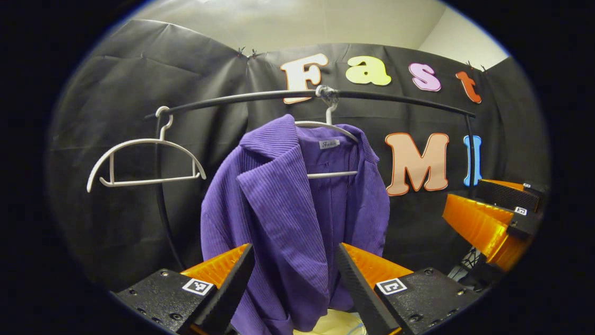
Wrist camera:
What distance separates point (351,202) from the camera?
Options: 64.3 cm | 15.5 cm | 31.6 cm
31.6 cm
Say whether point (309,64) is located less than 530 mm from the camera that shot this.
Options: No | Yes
No
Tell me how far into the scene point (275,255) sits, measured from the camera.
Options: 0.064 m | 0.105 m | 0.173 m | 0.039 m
0.173 m
